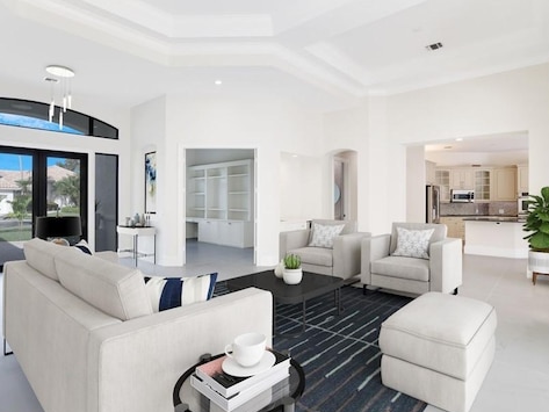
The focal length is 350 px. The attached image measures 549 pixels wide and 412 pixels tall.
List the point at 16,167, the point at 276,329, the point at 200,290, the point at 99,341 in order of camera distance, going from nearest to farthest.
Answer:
the point at 99,341
the point at 200,290
the point at 276,329
the point at 16,167

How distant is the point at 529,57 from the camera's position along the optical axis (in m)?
5.30

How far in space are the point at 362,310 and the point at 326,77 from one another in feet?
13.0

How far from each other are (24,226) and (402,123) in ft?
23.1

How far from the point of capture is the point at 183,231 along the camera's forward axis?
20.5 ft

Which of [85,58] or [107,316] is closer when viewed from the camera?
[107,316]

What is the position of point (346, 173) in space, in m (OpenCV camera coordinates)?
(1.79, -0.82, 8.91)

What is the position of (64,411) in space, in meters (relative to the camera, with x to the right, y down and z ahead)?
(-0.93, 0.90, 1.47)

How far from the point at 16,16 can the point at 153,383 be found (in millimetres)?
3991

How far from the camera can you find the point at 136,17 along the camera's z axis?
4.09 meters

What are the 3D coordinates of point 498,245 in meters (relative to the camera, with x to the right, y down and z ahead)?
(4.66, 0.82, 7.61)

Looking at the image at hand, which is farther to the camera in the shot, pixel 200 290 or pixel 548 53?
pixel 548 53

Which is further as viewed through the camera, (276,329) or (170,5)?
(170,5)

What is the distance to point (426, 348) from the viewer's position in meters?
2.14

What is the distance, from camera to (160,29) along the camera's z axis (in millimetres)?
4337

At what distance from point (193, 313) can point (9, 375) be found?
1.82 m

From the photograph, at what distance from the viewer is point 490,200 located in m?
10.8

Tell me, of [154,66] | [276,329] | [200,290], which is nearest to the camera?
[200,290]

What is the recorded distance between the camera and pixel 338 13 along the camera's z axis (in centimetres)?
395

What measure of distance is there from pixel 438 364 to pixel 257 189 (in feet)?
15.3

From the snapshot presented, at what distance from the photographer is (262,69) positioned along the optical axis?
194 inches

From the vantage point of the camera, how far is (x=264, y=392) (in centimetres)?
132

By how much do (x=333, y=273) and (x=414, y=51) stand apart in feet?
12.0
